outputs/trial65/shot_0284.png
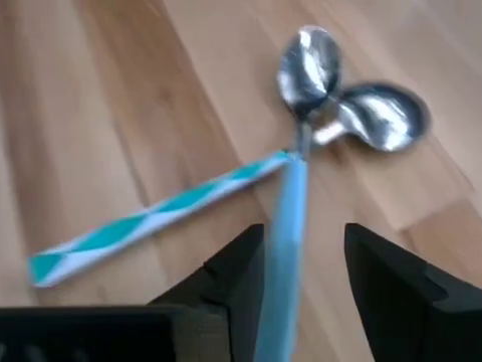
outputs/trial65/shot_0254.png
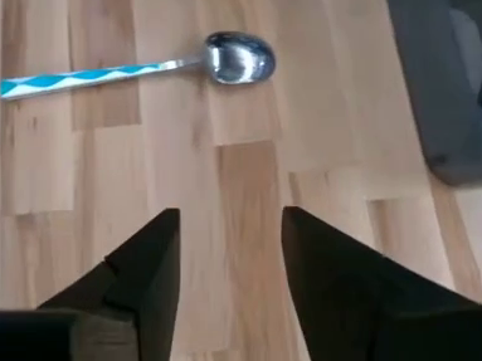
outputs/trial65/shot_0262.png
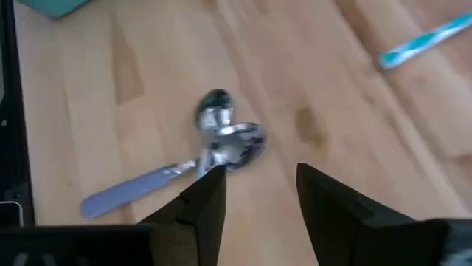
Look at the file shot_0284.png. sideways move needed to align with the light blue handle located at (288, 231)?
For the light blue handle located at (288, 231): 0.7 cm to the left.
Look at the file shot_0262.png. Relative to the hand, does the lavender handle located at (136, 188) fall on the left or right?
From what I can see, left.
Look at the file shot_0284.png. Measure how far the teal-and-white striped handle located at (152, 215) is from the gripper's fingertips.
My estimate: 5.9 cm.
